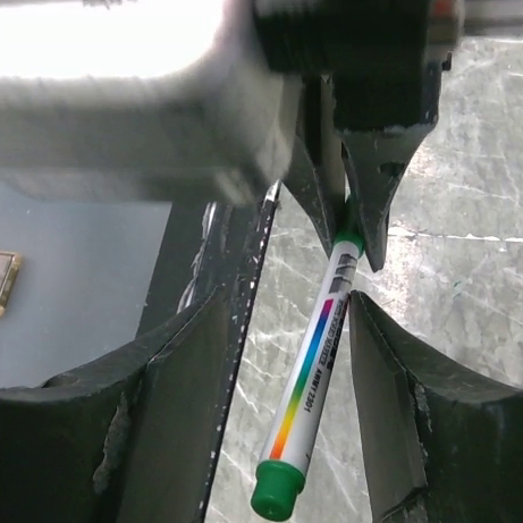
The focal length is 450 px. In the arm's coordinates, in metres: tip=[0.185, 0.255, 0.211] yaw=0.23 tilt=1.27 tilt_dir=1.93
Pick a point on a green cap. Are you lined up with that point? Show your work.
Green cap: at (281, 482)
Going straight down, the gripper lands at: (405, 365)
Offset right in the image ≈ 0.018 m, after correcting for the viewing angle (in raw pixels, the point is left of the landing spot)
Offset up in the image ≈ -0.048 m
Image right, in the arm's axes = (cos(yaw), sin(yaw)) = (cos(0.23), sin(0.23)) = (0.974, 0.228)
Image up, in the arm's axes = (-sin(yaw), cos(yaw)) = (-0.228, 0.974)
Move = offset right × image right + offset up × image up = 0.018 × (0.974, 0.228) + (-0.048) × (-0.228, 0.974) = (0.028, -0.043) m
New position = tip + move = (0.185, 0.255) + (0.028, -0.043) = (0.213, 0.212) m
Distance to move = √(0.028² + (-0.043)²) = 0.051 m
Lined up (within 0.02 m)? 0.051 ≥ 0.02, so no
